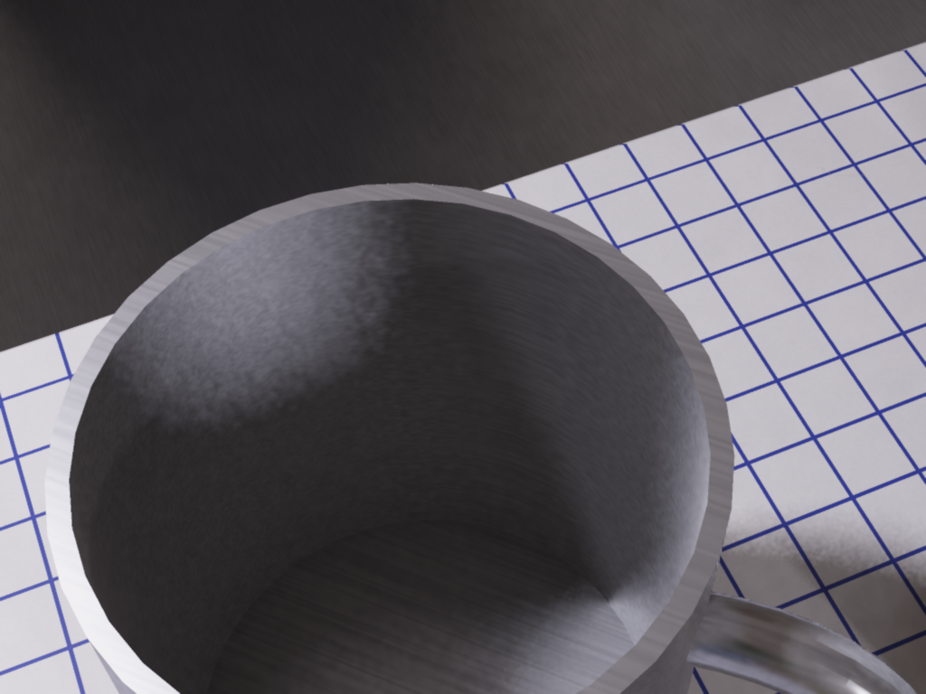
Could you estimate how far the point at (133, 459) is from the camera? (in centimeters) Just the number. 21.8
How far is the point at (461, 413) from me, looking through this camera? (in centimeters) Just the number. 26.0
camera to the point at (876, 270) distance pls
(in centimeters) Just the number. 33.0
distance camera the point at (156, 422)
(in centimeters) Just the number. 22.2
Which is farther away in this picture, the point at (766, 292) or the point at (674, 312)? point at (766, 292)
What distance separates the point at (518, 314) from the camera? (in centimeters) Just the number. 23.1
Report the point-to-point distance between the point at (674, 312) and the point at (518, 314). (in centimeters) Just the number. 3.5
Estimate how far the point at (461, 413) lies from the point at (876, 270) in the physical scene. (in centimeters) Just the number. 11.7
